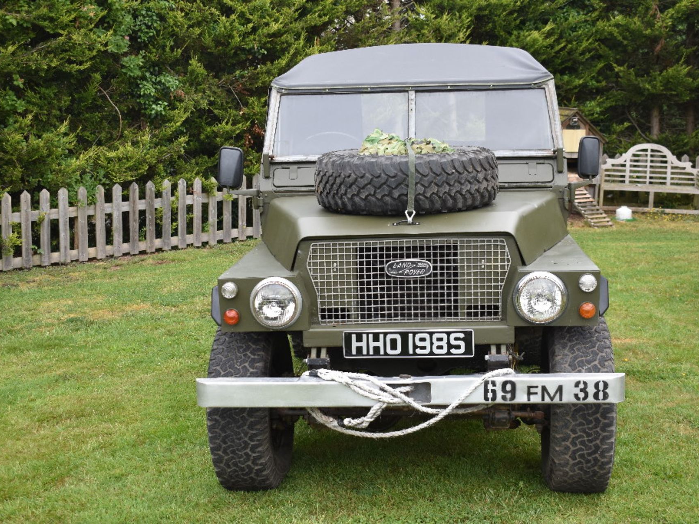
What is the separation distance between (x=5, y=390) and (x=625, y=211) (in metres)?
14.5

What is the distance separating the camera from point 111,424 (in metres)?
5.79

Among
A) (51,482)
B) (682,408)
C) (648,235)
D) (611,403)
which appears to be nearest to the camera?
(611,403)

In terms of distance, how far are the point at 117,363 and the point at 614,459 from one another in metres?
4.06

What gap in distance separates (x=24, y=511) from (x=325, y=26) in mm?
14301

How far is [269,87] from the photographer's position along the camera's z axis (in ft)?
19.3

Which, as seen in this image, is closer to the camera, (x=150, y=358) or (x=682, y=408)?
(x=682, y=408)

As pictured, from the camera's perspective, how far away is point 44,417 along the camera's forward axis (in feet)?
19.5

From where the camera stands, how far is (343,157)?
15.0 ft

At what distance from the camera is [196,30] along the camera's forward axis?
586 inches

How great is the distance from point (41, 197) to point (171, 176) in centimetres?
309

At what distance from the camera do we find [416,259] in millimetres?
4263

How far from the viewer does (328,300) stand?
4341mm

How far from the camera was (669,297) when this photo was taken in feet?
32.2

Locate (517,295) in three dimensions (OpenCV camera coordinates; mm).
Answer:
(782, 158, 4173)

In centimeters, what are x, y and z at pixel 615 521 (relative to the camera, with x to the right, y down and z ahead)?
(126, 123, 424)

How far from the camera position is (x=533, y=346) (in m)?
5.51

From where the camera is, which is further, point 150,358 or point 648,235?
point 648,235

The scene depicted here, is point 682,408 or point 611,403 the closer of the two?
point 611,403

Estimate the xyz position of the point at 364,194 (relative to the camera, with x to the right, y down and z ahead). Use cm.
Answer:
(7, -33, 444)

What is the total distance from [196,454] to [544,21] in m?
19.4

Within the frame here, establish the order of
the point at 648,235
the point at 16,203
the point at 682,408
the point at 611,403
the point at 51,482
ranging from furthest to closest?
1. the point at 648,235
2. the point at 16,203
3. the point at 682,408
4. the point at 51,482
5. the point at 611,403

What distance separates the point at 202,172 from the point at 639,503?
11986 millimetres
